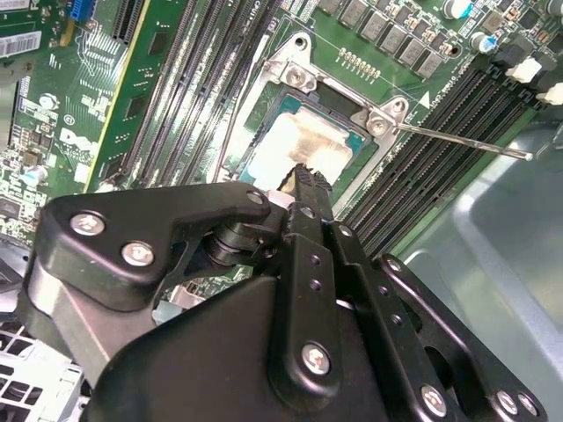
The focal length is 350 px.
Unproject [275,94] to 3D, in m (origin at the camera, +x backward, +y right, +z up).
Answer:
(-0.165, -0.002, 0.055)

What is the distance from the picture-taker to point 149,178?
0.616ft

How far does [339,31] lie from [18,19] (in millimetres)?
118

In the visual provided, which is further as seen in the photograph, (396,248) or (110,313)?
(396,248)

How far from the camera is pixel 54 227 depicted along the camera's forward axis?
0.210 feet

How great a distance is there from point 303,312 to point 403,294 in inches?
2.00

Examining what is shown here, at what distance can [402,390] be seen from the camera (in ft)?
0.216

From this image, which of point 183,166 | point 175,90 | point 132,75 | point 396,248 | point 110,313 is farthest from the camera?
point 396,248

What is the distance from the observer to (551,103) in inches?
6.01

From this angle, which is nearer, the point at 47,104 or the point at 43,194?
the point at 47,104

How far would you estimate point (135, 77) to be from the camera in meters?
0.138

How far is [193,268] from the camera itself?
103 mm

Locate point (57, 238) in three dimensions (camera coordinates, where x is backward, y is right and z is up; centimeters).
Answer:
(-6.3, -4.0, -0.5)

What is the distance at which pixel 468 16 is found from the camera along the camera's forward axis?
146mm

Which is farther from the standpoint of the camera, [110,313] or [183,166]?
[183,166]

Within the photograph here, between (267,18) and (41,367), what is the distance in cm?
25.8

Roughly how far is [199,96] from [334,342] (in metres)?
0.134

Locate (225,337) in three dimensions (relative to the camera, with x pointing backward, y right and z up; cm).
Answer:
(-6.5, -1.0, -2.4)

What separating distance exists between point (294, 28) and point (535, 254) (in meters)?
0.142

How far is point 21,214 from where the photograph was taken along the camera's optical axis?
0.674ft

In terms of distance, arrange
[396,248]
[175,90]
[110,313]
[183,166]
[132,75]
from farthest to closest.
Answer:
[396,248], [183,166], [175,90], [132,75], [110,313]

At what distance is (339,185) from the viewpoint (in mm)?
191

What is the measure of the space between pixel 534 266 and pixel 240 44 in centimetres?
15.8
